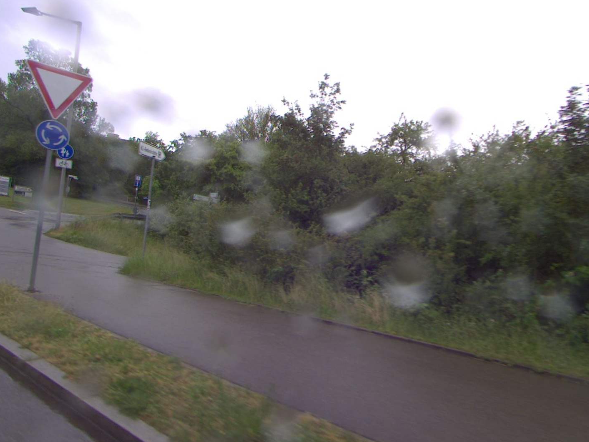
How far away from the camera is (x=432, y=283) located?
23.7 ft

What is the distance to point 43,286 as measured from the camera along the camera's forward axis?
282 inches

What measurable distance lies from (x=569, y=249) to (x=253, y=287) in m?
6.13

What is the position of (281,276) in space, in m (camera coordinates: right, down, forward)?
(-0.26, 1.17, 8.85)

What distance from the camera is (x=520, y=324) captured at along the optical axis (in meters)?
6.11

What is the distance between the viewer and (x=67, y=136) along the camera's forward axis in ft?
21.8

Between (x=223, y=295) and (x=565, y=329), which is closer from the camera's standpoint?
(x=565, y=329)

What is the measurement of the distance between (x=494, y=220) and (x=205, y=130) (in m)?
23.1

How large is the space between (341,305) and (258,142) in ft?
117

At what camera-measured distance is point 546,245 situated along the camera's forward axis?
7.55 meters

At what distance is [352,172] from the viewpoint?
15791mm

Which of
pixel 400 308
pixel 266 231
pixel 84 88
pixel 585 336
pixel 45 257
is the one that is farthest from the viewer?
pixel 45 257

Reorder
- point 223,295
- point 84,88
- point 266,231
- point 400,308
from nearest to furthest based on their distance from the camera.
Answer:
1. point 84,88
2. point 400,308
3. point 223,295
4. point 266,231

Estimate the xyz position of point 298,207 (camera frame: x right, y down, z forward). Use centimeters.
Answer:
(15, -37, 1211)

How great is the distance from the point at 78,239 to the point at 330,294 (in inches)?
513

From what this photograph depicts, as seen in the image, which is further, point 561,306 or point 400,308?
point 400,308

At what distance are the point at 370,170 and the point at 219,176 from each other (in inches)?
466

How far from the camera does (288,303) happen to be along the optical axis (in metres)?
8.18

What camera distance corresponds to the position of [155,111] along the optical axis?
281 inches

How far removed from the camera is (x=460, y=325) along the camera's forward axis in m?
6.72

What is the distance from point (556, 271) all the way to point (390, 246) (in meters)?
3.83

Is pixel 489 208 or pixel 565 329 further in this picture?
pixel 489 208

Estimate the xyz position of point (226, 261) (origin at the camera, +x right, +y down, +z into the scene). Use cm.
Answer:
(-169, 99, 1043)
